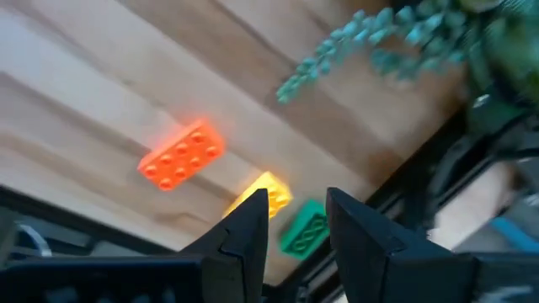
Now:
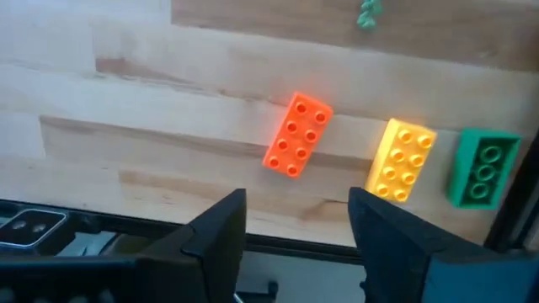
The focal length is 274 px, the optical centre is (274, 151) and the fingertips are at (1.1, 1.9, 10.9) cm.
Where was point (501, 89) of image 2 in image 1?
[341, 181]
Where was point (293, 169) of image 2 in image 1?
[166, 184]
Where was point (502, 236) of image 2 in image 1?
[297, 277]
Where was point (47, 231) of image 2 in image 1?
out of view
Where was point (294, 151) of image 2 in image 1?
[175, 170]
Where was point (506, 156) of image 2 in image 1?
[325, 228]
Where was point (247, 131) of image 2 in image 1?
[136, 130]
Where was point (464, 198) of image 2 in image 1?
[289, 247]
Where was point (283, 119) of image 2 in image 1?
[177, 139]
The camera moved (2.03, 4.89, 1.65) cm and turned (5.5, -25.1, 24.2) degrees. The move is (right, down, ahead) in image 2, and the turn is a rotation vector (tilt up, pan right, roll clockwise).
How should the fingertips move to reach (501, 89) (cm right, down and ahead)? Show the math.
In image 1: (341, 181)
Lens distortion: small
Without the rotation = (341, 181) rotated by (-5.5, 25.1, -24.2) degrees = (508, 150)
Parallax in y = 150 − 89 = 61 px
Pixels from centre = 150 − 151 = -1 px
Depth = (focal length × move down − pixels from centre × move ahead) / parallax = (274 × 4.89 − (-1) × 1.65) / 61 = (1339.86 − (-1.65)) / 61 = 1341.51 / 61 = 22.0 cm
Right of the camera ≈ 18.4 cm
Down from the camera ≈ -5.1 cm
From the fingertips = (right, down, depth) − fingertips = (18.4, -5.1, 22.0) − (1.1, 1.9, 10.9) = (17.3, -7.0, 11.1) cm
If I closed now, would that point be between the fingertips? no
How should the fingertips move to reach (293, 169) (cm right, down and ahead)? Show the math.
In image 1: (166, 184)
Lens distortion: small
Without the rotation = (166, 184) rotated by (-5.5, 25.1, -24.2) degrees = (314, 224)
Parallax in y = 224 − 169 = 55 px
Pixels from centre = 224 − 151 = 73 px
Depth = (focal length × move down − pixels from centre × move ahead) / parallax = (274 × 4.89 − 73 × 1.65) / 55 = (1339.86 − 120.45) / 55 = 1219.41 / 55 = 22.2 cm
Right of the camera = (x − centre x) × depth / focal length = (293 − 274) × 22.2 / 274 = 1.5 cm
Down from the camera = (y − centre y) × depth / focal length = (169 − 151) × 22.2 / 274 = 1.5 cm
From the fingertips = (right, down, depth) − fingertips = (1.5, 1.5, 22.2) − (1.1, 1.9, 10.9) = (0.4, -0.4, 11.3) cm
If I closed now, would that point be between the fingertips? no
